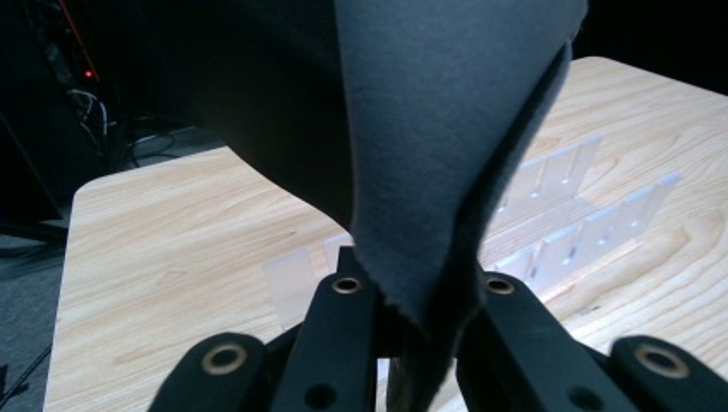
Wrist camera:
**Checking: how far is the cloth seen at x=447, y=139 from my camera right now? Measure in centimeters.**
Approximately 6.2 centimeters

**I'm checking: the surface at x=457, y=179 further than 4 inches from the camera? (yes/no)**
No

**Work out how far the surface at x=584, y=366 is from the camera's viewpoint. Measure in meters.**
Approximately 0.055 meters

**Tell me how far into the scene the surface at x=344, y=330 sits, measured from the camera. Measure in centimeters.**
Approximately 6.4 centimeters

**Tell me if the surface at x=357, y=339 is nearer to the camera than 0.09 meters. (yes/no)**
Yes

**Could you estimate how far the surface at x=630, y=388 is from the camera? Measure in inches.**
Approximately 2.2 inches

